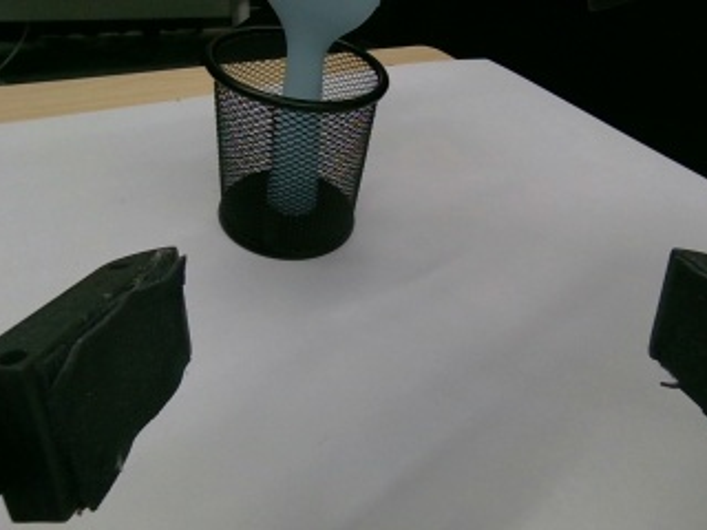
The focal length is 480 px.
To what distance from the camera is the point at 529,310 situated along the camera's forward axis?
27.9 cm

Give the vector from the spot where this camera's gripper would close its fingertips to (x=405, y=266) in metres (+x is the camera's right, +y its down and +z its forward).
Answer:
(0.014, -0.001, 0.180)

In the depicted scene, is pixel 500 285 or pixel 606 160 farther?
pixel 606 160

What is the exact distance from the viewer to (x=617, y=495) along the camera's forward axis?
0.663 ft

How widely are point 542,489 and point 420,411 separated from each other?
61 millimetres

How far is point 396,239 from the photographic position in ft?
1.011

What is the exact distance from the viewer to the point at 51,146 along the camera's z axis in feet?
1.067

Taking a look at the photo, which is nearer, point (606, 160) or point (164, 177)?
point (164, 177)

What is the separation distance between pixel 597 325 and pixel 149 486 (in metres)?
0.246

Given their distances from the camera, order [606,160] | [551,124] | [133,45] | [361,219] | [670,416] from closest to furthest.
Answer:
[670,416] → [361,219] → [606,160] → [551,124] → [133,45]

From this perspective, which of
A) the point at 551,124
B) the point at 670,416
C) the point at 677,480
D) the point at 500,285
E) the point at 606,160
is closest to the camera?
the point at 677,480

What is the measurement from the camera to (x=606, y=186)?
0.407 meters

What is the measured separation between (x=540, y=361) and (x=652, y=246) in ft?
0.572

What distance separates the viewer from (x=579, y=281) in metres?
0.305

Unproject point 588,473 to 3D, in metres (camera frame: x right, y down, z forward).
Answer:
(0.107, 0.095, 0.208)

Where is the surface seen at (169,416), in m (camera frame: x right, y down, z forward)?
(-0.075, 0.062, 0.203)

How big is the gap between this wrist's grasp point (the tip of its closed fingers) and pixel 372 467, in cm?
12.0

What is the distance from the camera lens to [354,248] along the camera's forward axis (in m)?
0.296

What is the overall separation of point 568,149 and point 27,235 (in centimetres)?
43.3

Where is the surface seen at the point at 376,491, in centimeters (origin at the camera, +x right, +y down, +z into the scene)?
(1.0, 9.1, 19.1)

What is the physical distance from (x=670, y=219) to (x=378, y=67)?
0.960 feet

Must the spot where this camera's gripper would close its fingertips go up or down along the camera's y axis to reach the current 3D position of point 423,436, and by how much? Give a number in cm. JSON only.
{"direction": "down", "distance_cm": 7.4}

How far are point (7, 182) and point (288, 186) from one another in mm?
175

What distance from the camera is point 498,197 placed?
14.30 inches

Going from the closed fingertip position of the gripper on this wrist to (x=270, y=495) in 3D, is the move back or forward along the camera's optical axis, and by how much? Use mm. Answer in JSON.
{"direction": "forward", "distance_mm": 75}

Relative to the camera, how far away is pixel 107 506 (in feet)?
0.576

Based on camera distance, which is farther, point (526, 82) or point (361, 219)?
point (526, 82)
